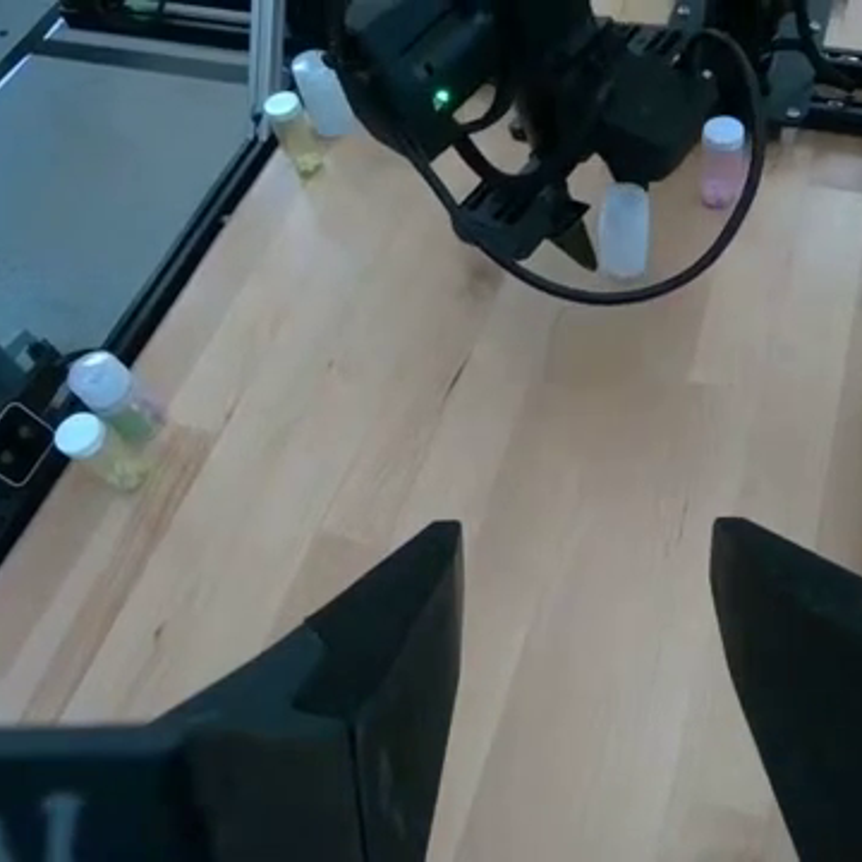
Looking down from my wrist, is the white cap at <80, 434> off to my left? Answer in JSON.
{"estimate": true}
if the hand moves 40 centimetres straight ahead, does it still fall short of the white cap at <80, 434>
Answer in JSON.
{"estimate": false}
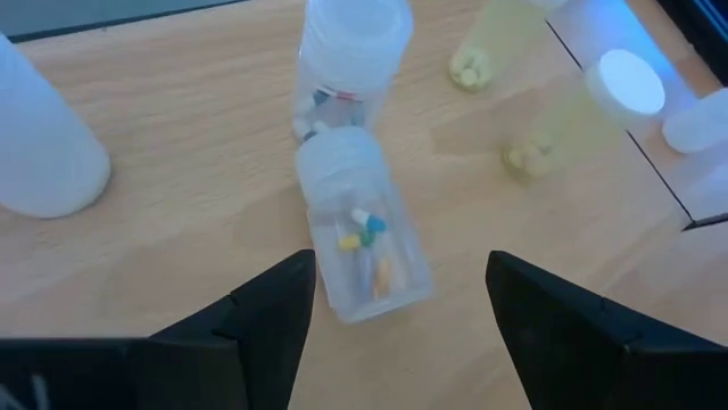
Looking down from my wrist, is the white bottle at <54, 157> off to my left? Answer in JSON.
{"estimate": true}
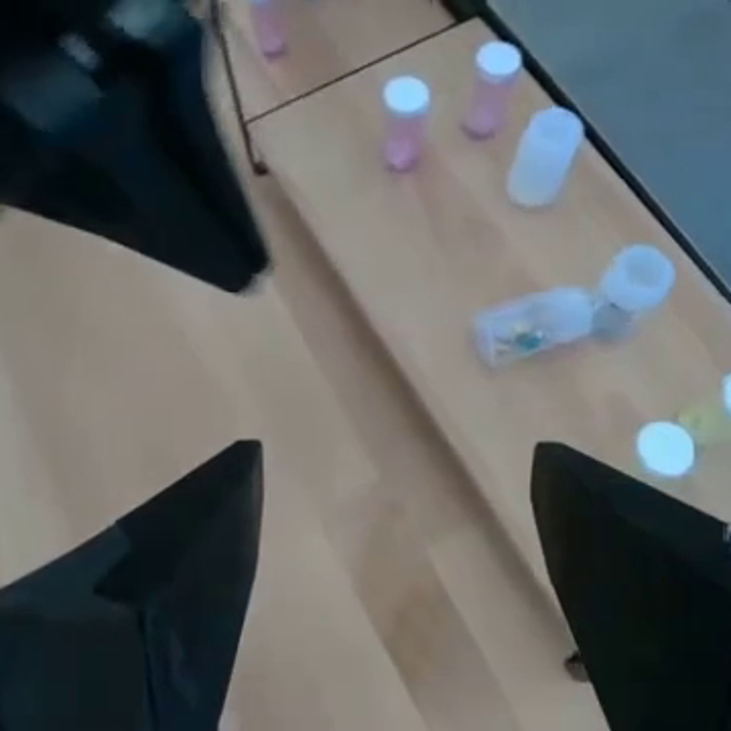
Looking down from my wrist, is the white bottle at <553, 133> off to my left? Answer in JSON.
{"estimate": false}
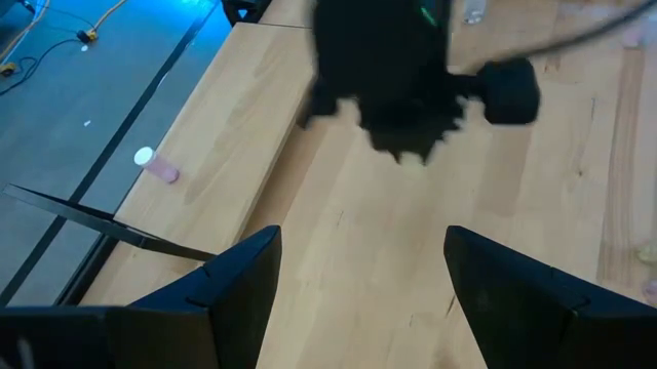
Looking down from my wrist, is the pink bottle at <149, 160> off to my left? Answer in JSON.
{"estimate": true}
